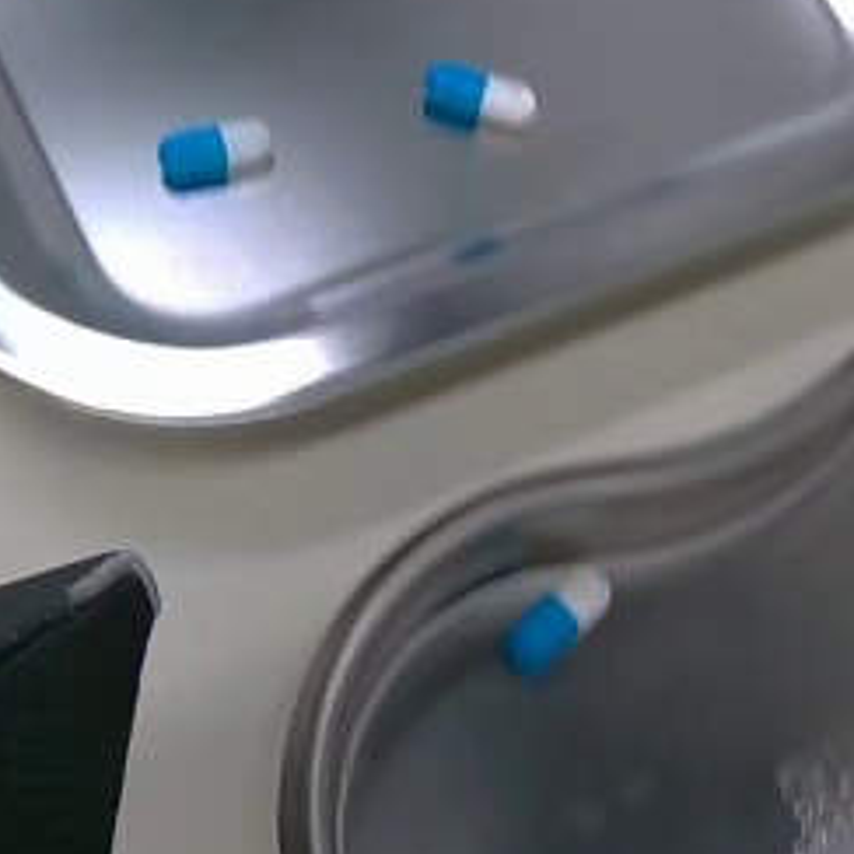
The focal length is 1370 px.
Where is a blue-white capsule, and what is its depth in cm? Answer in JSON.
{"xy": [547, 631], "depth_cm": 20.2}
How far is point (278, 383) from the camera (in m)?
0.192
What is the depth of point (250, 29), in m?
0.246
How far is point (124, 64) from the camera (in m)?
0.239
